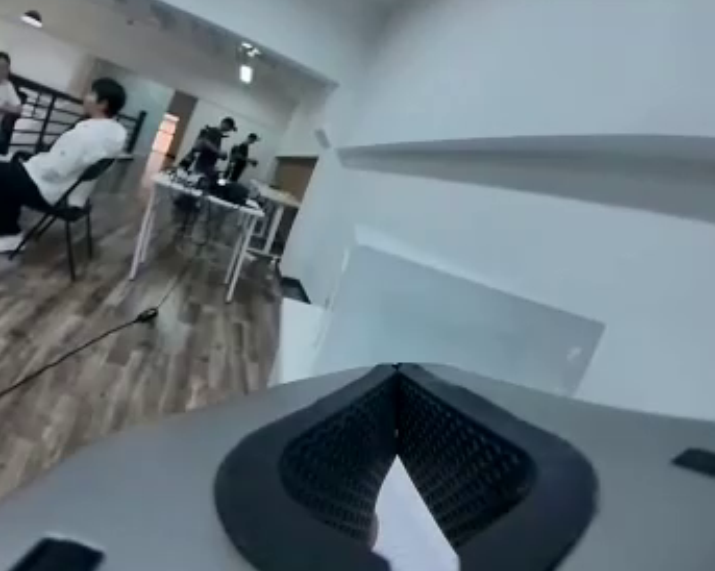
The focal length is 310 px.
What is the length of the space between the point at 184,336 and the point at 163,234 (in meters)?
1.777

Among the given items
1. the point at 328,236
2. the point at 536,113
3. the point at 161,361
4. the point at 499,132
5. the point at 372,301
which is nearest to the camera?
the point at 372,301

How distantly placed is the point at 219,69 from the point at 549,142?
4.460 m

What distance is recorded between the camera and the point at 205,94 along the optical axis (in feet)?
11.910

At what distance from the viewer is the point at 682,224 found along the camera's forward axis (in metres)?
0.555

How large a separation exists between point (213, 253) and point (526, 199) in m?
2.991

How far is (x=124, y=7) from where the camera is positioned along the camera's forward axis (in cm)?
269.2

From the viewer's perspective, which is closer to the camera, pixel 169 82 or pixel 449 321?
pixel 449 321

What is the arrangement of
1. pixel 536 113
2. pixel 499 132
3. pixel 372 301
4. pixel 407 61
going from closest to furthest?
pixel 372 301 < pixel 536 113 < pixel 499 132 < pixel 407 61

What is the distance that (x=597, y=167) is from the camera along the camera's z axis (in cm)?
77.9

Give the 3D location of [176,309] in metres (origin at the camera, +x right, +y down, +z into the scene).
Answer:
(-1.165, 0.190, 1.964)

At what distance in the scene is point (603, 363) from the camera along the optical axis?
0.728 m

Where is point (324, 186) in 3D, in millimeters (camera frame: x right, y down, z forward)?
(-339, -956, 2983)

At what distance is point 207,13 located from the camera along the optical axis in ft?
6.577

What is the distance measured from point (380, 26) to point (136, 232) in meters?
3.197

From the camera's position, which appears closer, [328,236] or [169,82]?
[328,236]

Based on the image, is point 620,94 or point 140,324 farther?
point 140,324

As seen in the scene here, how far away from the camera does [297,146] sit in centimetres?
397.3

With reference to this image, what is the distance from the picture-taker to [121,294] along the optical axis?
1815 mm

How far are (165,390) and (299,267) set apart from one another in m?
1.923

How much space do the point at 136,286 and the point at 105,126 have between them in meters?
1.043

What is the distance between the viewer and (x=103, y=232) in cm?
241.4

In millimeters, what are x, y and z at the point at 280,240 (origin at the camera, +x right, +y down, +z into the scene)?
(-1018, -566, 4110)
